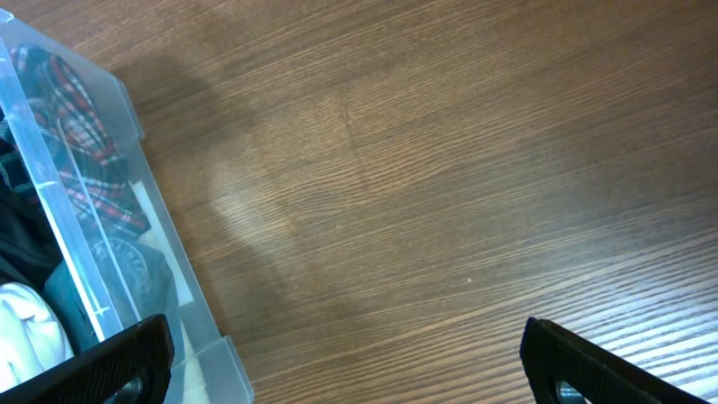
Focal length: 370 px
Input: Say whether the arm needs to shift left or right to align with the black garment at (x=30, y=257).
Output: left
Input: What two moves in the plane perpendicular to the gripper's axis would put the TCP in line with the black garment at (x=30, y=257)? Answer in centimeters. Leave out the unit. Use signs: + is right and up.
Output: -21.4, -6.1
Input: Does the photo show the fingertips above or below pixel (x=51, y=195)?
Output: below
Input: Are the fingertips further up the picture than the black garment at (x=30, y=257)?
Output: no
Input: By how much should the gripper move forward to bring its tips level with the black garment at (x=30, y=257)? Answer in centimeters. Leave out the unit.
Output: 12.6
